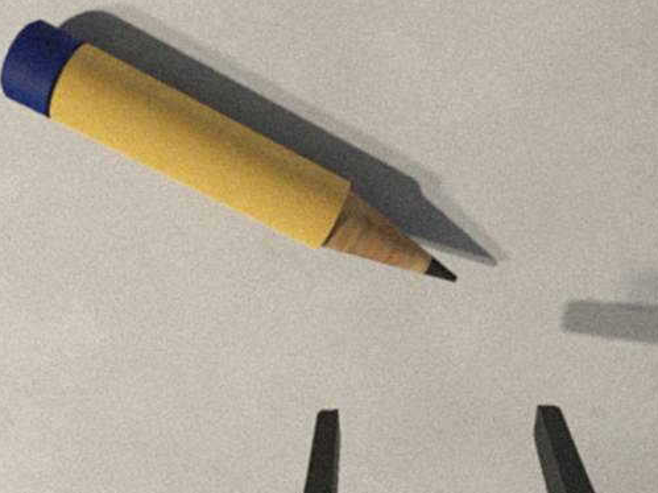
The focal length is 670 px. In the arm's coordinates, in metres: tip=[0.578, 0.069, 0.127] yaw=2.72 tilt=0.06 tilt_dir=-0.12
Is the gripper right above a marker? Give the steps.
Marker: at (199, 148)
Going straight down, the gripper lands at: (434, 290)
Offset right in the image ~ -0.049 m
Offset up in the image ~ 0.045 m
Image right, in the arm's axes = (cos(yaw), sin(yaw)) = (cos(2.72), sin(2.72)) = (-0.912, 0.409)
Image up, in the arm's axes = (-sin(yaw), cos(yaw)) = (-0.409, -0.912)
Move = offset right * image right + offset up * image up = -0.049 * (-0.912, 0.409) + 0.045 * (-0.409, -0.912) = (0.026, -0.061) m
Goal = tip + move = (0.578, 0.069) + (0.026, -0.061) = (0.604, 0.008) m
Length of the move = sqrt(0.026**2 + (-0.061)**2) = 0.066 m
Lined up (within 0.02 m)? 0.066 >= 0.02, so no
